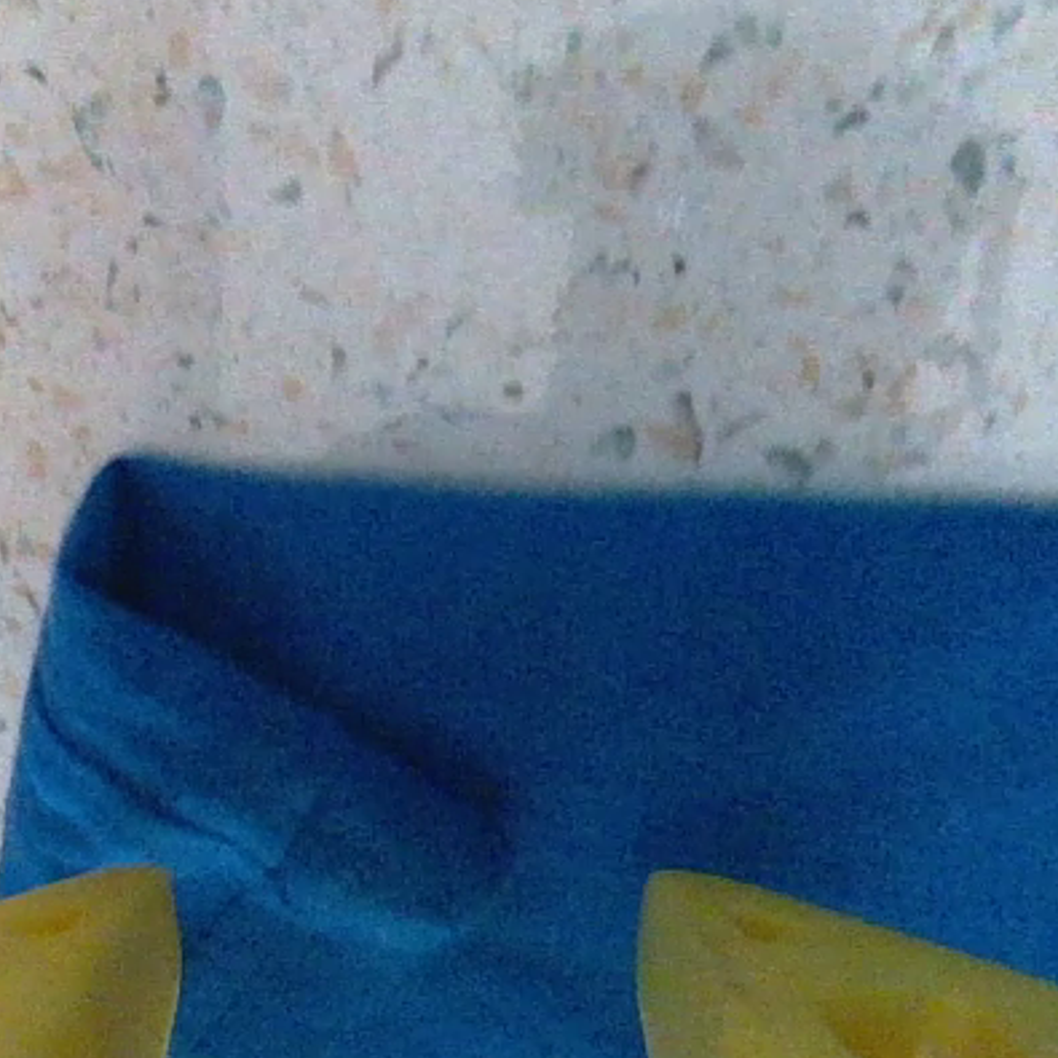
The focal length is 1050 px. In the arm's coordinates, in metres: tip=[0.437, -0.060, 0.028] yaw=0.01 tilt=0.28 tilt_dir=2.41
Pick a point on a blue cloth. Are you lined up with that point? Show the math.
Blue cloth: at (411, 727)
Where the gripper would land: (419, 881)
Offset right in the picture ≈ -0.002 m
Offset up in the picture ≈ 0.013 m
Picture right, in the arm's axes = (cos(yaw), sin(yaw)) = (cos(0.01), sin(0.01)) = (1.000, 0.010)
Picture up, in the arm's axes = (-sin(yaw), cos(yaw)) = (-0.010, 1.000)
Move = offset right × picture right + offset up × picture up = -0.002 × (1.000, 0.010) + 0.013 × (-0.010, 1.000) = (-0.002, 0.013) m
Target = tip + move = (0.437, -0.060) + (-0.002, 0.013) = (0.435, -0.047) m
Length of the move = √((-0.002)² + 0.013²) = 0.013 m
Lined up (within 0.02 m)? 0.013 < 0.02, so yes
